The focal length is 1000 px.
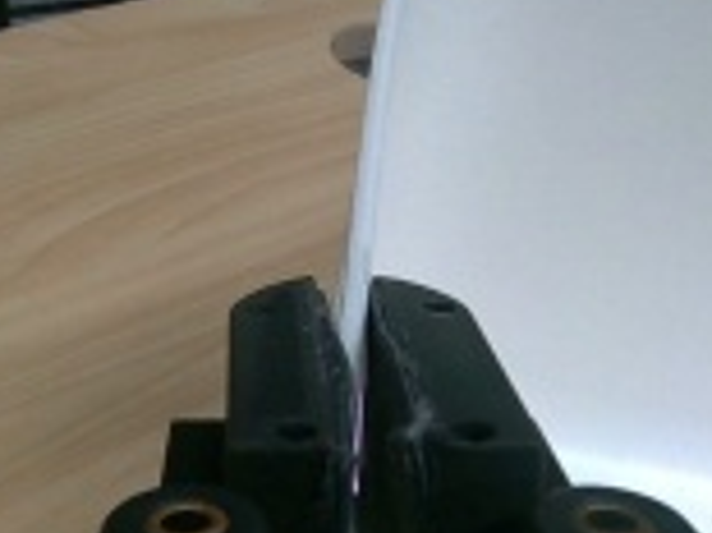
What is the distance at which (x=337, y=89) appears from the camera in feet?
1.335

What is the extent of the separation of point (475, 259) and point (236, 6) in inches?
10.08

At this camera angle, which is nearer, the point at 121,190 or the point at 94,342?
the point at 94,342

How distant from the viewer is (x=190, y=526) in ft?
0.241

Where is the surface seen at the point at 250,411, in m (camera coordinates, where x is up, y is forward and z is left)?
(-0.012, 0.084, 0.009)

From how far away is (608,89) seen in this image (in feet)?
0.732

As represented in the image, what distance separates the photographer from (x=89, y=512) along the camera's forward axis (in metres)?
0.242

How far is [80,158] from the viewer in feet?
1.142

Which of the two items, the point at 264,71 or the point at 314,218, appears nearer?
the point at 314,218

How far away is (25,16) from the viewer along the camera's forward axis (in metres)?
1.374

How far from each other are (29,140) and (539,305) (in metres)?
0.203

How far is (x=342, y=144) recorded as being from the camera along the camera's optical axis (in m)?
0.381

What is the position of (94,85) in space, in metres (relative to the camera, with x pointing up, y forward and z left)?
(0.070, 0.384, 0.102)

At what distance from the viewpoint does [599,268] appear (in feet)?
0.781

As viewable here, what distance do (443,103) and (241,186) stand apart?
0.486 ft

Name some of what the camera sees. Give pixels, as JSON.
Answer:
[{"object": "thin white wall", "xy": [356, 388]}]

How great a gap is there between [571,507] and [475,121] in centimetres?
15.3

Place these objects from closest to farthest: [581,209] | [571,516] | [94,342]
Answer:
[571,516] < [581,209] < [94,342]
